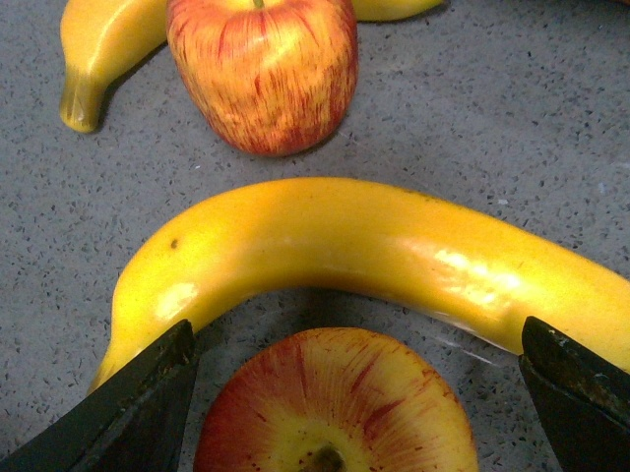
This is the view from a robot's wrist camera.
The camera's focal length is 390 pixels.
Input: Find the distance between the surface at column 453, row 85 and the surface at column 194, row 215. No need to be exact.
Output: Approximately 13 centimetres.
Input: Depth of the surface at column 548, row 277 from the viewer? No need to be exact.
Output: Approximately 11 centimetres.
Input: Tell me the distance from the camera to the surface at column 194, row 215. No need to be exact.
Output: Approximately 13 centimetres.
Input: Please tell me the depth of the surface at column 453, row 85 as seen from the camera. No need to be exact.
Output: Approximately 18 centimetres.
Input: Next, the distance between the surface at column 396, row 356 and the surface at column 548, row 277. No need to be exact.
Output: Approximately 6 centimetres.
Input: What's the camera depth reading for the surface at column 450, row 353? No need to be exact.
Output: Approximately 14 centimetres.
